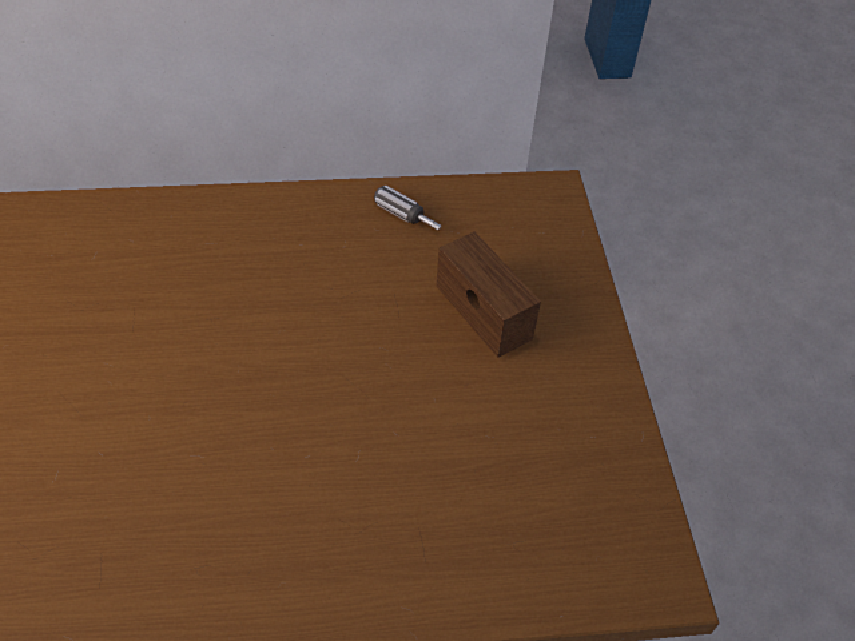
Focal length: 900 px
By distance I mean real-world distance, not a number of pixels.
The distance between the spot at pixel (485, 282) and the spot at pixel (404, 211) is 180 mm.
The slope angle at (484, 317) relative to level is 90°.
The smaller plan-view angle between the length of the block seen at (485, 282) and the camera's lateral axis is 57°.
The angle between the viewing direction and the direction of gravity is 39°.
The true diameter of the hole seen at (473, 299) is 24 mm.
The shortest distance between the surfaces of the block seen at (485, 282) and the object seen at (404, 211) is 64 mm.
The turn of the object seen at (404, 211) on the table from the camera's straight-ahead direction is 56°.
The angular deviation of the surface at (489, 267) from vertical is 90°.
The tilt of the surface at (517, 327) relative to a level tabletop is 90°.
